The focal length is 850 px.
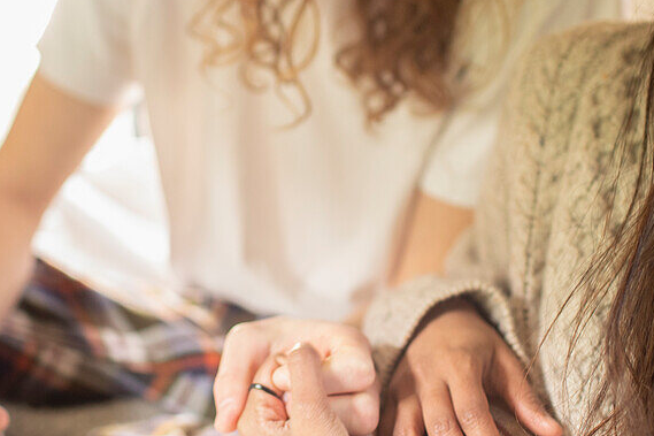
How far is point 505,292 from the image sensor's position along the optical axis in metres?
0.67

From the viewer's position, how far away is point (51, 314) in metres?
0.84

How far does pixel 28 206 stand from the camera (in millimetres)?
786

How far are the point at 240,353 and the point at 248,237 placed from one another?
38 centimetres

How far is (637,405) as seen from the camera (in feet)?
1.43

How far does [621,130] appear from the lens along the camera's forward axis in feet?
1.90

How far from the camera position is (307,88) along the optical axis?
844 millimetres

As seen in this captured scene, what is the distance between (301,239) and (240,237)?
64 mm

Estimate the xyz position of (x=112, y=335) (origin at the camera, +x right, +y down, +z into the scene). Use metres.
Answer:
(-0.21, 0.12, 0.83)

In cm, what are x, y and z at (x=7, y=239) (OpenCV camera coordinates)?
(-29, 2, 76)

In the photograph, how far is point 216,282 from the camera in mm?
904

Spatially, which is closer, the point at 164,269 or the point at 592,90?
the point at 592,90

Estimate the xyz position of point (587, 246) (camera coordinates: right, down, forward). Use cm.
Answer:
(16, 2, 55)

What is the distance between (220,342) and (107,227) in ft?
1.11

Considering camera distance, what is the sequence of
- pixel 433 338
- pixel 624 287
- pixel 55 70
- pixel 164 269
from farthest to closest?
pixel 164 269
pixel 55 70
pixel 433 338
pixel 624 287

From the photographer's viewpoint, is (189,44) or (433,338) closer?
(433,338)

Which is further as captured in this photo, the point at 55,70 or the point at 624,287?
the point at 55,70

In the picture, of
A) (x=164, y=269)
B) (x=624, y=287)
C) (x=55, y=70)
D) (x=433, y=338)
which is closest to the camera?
(x=624, y=287)

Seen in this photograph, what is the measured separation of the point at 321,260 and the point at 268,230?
0.21 feet

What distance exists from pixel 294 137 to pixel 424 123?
130 mm

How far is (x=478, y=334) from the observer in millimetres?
555

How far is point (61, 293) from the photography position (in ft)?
2.77

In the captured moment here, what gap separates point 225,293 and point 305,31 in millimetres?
287
